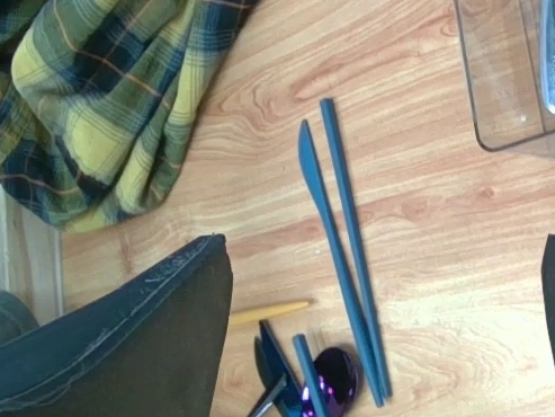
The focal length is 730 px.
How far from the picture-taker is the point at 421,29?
41.4 centimetres

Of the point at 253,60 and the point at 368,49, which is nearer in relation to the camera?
the point at 368,49

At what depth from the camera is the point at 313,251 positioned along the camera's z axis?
477 mm

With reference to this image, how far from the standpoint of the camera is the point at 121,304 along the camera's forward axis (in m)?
0.112

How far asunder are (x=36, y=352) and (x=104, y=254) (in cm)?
60.2

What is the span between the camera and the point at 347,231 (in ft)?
1.465

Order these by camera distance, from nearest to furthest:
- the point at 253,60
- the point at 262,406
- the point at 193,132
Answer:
the point at 262,406 < the point at 253,60 < the point at 193,132

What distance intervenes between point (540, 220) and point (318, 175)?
163mm

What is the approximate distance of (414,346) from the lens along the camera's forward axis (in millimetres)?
410

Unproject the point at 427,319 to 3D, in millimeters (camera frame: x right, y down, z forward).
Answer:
(85, 62, 405)

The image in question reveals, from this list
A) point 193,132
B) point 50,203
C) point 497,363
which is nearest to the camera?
point 497,363

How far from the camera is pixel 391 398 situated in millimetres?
422

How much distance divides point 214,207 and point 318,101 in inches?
5.12

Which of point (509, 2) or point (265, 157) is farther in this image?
point (265, 157)

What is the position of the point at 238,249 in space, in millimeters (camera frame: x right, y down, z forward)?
(-26, 29, 537)

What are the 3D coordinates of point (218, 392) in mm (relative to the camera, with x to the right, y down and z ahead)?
(-40, 133, 546)

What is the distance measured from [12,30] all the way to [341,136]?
15.45 inches

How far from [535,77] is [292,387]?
253 mm

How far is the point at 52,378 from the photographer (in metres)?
0.085

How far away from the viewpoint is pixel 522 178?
360 millimetres

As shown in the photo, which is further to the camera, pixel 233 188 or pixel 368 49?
pixel 233 188

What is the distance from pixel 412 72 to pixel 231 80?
17.5cm

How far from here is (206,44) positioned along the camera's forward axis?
53.7 centimetres
